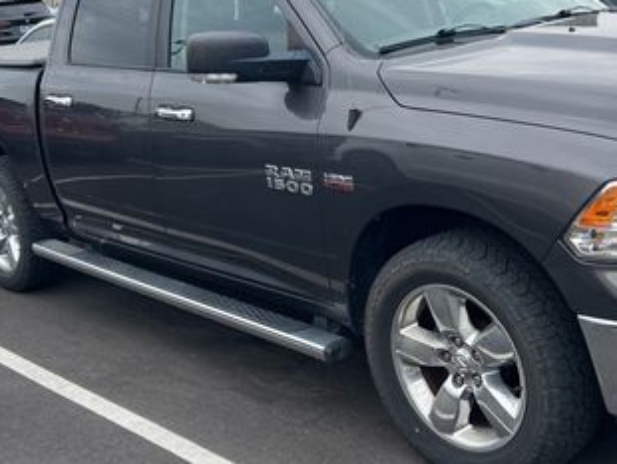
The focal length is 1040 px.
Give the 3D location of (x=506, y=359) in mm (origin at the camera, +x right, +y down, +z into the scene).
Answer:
(649, 416, 3429)

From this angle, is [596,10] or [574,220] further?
[596,10]

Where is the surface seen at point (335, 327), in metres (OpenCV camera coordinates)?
(0.11, 0.40, 4.38)

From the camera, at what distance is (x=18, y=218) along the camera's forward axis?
602 cm

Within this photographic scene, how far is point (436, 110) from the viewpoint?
3475 mm

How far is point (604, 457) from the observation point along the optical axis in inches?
151

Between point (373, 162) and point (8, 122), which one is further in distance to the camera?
point (8, 122)

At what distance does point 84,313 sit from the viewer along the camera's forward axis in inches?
234

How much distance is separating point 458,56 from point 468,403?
4.07ft

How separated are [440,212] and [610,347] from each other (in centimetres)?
79

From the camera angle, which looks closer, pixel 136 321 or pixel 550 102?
pixel 550 102

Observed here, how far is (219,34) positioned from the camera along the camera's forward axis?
3.80 metres

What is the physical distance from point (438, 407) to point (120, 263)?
2.27 metres

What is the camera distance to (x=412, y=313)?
12.1 feet

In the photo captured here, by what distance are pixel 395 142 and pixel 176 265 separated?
66.4 inches

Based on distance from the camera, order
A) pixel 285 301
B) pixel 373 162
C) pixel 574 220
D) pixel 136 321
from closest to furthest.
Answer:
pixel 574 220 < pixel 373 162 < pixel 285 301 < pixel 136 321

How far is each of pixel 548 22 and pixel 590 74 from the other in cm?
96

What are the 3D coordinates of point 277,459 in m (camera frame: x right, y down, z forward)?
(-0.12, 0.87, 4.04)

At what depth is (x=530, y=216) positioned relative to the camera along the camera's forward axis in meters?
3.17

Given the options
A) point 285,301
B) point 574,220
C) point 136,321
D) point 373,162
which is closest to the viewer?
point 574,220

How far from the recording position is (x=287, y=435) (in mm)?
4227

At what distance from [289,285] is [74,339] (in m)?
1.79

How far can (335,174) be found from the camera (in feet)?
12.4
